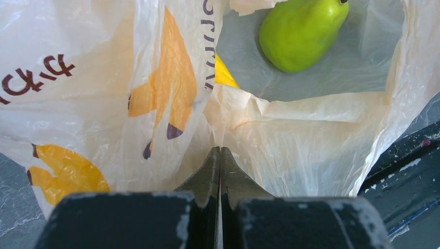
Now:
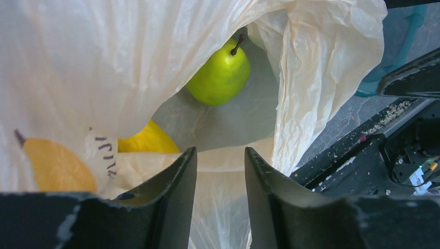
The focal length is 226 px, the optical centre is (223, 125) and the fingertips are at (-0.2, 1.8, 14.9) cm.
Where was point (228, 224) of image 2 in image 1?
[315, 182]
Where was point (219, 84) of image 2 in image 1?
[310, 41]
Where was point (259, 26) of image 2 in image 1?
out of view
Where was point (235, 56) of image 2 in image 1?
[343, 5]
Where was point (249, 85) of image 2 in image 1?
[326, 56]
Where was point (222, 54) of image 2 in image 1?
[329, 0]
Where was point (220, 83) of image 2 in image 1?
[312, 40]
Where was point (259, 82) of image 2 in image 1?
[338, 53]
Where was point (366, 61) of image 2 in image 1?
out of view
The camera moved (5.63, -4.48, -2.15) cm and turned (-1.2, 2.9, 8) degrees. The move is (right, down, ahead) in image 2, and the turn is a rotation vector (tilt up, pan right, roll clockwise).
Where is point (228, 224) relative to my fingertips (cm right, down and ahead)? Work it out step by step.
Same point in image 1: (315, 182)
Lens distortion: small
With the camera's turn undone = (315, 182) rotated by (1.2, -2.9, -8) degrees = (308, 164)
Shift in x = 308 - 228 = 80 px
Pixels from centre = 308 - 223 = 85 px
Depth = (focal length · move right - pixels from centre · move ahead) / shift = (226 · 5.63 - 85 · (-2.15)) / 80 = (1272.38 - (-182.75)) / 80 = 1455.13 / 80 = 18.2 cm
Right of the camera = (x - centre x) · depth / focal length = (228 - 223) · 18.2 / 226 = 0.4 cm
Down from the camera = (y - centre y) · depth / focal length = (224 - 125) · 18.2 / 226 = 8.0 cm
From the fingertips = (right, down, depth) - fingertips = (0.4, 8.0, 18.2) - (-0.2, 1.8, 14.9) = (0.6, 6.2, 3.3) cm
Would the fingertips close on that exact spot? no
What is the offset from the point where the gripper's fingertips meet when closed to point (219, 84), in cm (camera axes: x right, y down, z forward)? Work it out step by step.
Same point in image 1: (310, 41)
Lens distortion: small
With the camera's turn undone = (310, 41) rotated by (1.2, -2.9, -8) degrees = (285, 27)
Shift in x = 285 - 219 = 66 px
Pixels from centre = 285 - 223 = 62 px
Depth = (focal length · move right - pixels from centre · move ahead) / shift = (226 · 5.63 - 62 · (-2.15)) / 66 = (1272.38 - (-133.3)) / 66 = 1405.68 / 66 = 21.3 cm
Right of the camera = (x - centre x) · depth / focal length = (219 - 223) · 21.3 / 226 = -0.4 cm
Down from the camera = (y - centre y) · depth / focal length = (84 - 125) · 21.3 / 226 = -3.9 cm
From the fingertips = (right, down, depth) - fingertips = (-0.4, -3.9, 21.3) - (-0.2, 1.8, 14.9) = (-0.2, -5.7, 6.4) cm
Would the fingertips close on that exact spot? no
